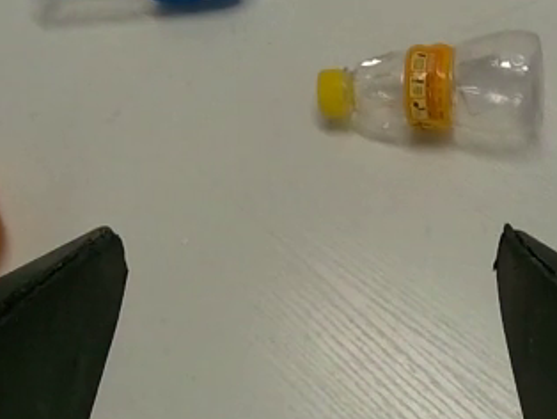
Say whether the spot at (538, 128) is located less than 200 mm from the camera that shot this.
no

Between the spot at (172, 107) and the spot at (210, 364), which is at greater depth?
spot at (172, 107)

Compare the spot at (520, 373) with the spot at (403, 29): which one is closer to the camera?
spot at (520, 373)

If you stretched a string from the spot at (478, 157) straight to the spot at (403, 29), how long would it be, in mm? Leave out the unit.
121

How far back from the lens is the spot at (320, 64), in mm? Leave out the unit.
507

Tell me the distance between the camera and the spot at (478, 157). [mm] Leave out the unit.
452

